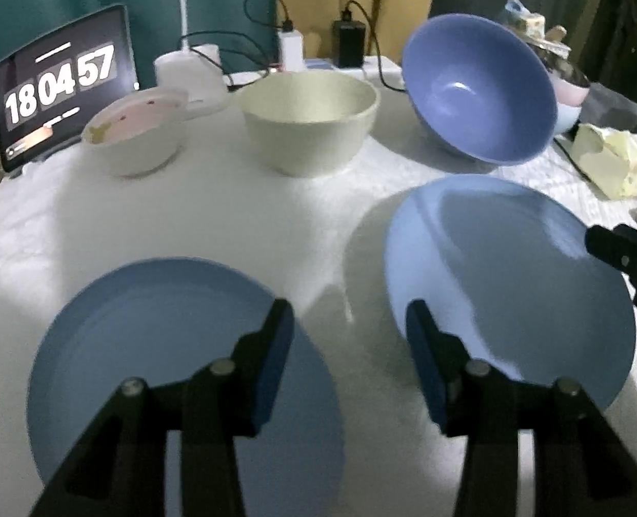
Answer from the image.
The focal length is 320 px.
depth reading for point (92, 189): 0.264 m
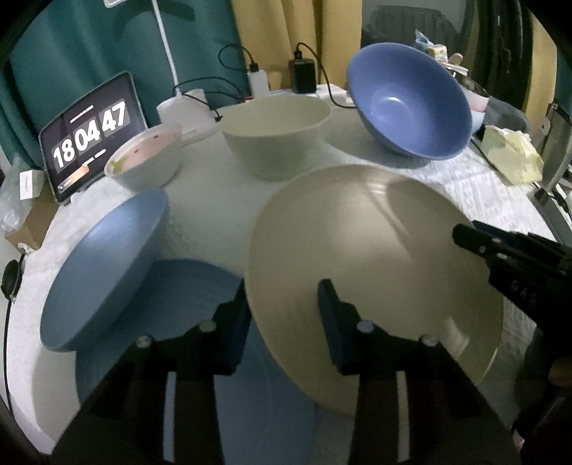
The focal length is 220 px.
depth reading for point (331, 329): 0.086 m
